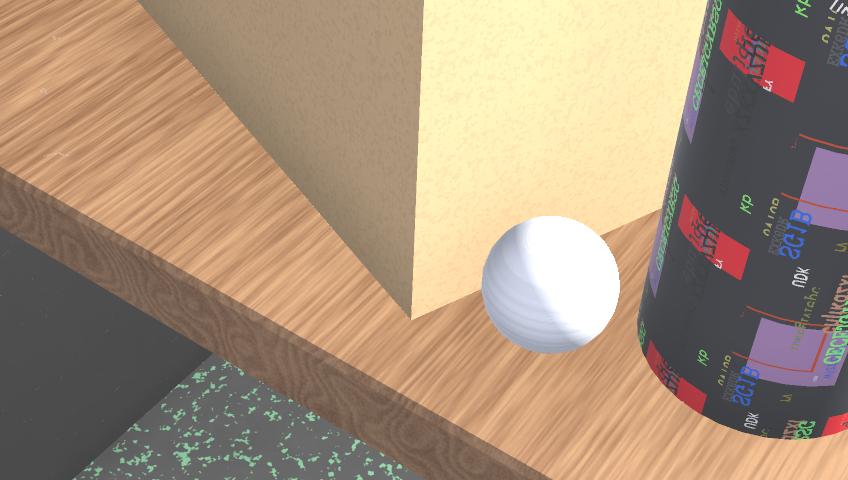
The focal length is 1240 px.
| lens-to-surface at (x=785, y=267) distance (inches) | 11 |
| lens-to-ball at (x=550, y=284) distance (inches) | 13 |
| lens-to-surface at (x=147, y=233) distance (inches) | 15 |
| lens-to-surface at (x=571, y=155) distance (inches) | 14 |
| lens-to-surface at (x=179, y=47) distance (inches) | 18 |
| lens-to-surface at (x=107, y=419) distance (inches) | 49 |
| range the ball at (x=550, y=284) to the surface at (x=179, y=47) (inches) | 8 |
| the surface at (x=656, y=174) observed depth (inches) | 15 |
